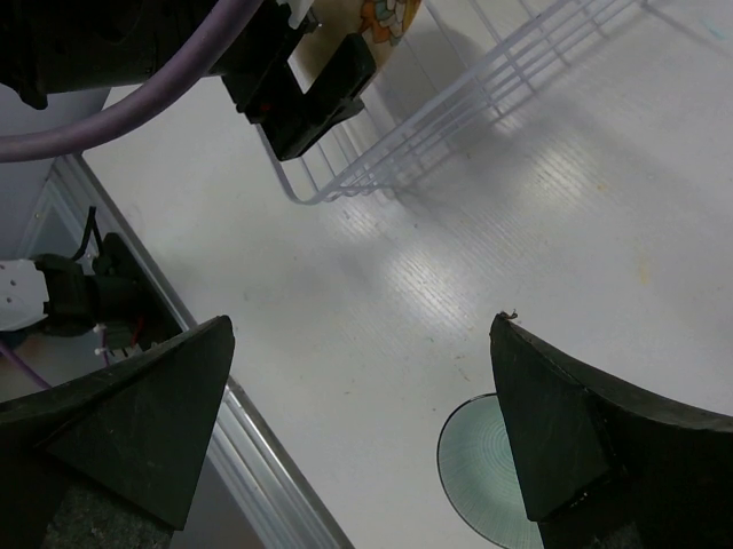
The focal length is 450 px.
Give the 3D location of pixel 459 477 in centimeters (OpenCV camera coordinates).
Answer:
(6.5, 15.9, 34.6)

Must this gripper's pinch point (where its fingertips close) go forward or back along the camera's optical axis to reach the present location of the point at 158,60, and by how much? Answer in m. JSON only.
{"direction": "forward", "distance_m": 0.059}

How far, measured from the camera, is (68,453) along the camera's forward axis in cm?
7.1

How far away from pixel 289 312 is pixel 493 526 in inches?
10.96

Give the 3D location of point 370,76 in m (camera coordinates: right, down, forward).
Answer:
(-0.003, -0.103, 0.237)

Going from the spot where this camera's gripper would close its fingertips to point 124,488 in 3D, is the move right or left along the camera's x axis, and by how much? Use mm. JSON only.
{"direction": "left", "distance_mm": 44}

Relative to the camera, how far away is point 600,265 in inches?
13.26

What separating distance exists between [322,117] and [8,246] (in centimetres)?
78.1

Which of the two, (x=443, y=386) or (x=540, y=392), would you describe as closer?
(x=540, y=392)

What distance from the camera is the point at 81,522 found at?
7.6cm

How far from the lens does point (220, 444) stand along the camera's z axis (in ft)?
1.763

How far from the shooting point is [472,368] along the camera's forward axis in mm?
387

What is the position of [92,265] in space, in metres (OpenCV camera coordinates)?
(-0.410, -0.009, 0.645)

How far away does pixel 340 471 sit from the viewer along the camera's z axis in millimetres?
456

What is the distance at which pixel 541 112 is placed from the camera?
0.356m

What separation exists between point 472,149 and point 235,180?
282 millimetres

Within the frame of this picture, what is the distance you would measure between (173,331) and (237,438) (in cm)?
15.8

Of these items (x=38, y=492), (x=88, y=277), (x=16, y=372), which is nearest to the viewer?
(x=38, y=492)

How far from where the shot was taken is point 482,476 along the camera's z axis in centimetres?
35.5

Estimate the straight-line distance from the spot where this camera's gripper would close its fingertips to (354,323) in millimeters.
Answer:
298

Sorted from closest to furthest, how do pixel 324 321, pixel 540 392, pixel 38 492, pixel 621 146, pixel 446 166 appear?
pixel 38 492 → pixel 540 392 → pixel 621 146 → pixel 446 166 → pixel 324 321

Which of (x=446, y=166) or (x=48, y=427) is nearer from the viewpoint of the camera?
(x=48, y=427)

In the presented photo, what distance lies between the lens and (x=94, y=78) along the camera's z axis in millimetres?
196

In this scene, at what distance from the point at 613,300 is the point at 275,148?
266 millimetres

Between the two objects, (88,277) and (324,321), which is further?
(88,277)

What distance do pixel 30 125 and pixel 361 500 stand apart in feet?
2.265

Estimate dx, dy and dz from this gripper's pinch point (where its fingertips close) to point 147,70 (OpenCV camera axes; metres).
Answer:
(-0.101, -0.113, 0.059)
